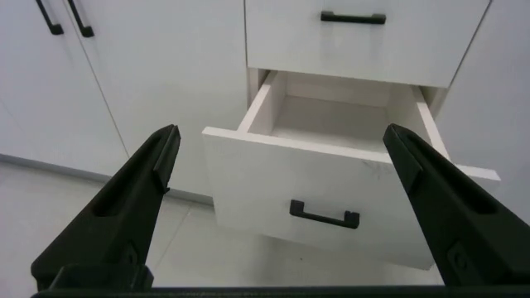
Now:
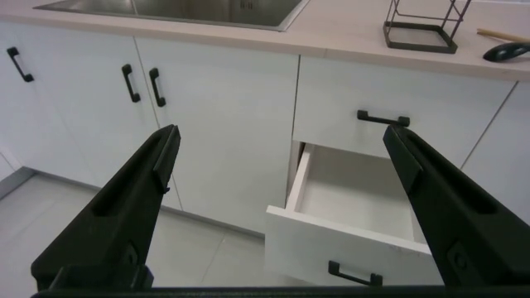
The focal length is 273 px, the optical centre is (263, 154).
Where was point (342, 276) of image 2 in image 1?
[308, 216]
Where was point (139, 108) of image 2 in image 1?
[64, 44]
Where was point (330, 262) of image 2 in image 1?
[293, 202]
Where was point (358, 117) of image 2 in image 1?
[323, 19]
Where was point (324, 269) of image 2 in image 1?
[285, 211]
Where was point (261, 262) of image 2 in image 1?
[230, 235]
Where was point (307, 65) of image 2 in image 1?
out of view
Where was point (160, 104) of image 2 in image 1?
[85, 35]
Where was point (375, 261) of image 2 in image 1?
[348, 192]
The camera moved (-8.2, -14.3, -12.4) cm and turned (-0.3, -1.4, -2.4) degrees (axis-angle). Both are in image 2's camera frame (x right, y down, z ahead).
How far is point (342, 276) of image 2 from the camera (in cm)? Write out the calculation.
Same point in image 1: (308, 216)
Lens distortion: small
Corrected for the turn = (308, 216) rotated by (0.3, 1.4, 2.4) degrees = (312, 217)
Shift in y = 217 - 276 = -59 px
Pixels from centre = 217 - 154 = 63 px
Depth = (focal length * move down - pixels from centre * move ahead) / shift = (273 * (-14.3) - 63 * (-12.4)) / (-59) = (-3903.9 - (-781.2)) / (-59) = -3122.7 / (-59) = 52.9 cm
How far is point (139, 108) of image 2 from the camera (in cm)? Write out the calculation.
Same point in image 1: (64, 44)
Lens distortion: small
Corrected for the turn = (64, 44) rotated by (0.3, 1.4, 2.4) degrees = (78, 36)
Shift in y = 36 - 108 = -72 px
Pixels from centre = 36 - 154 = -118 px
Depth = (focal length * move down - pixels from centre * move ahead) / shift = (273 * (-14.3) - (-118) * (-12.4)) / (-72) = (-3903.9 - 1463.2) / (-72) = -5367.1 / (-72) = 74.5 cm
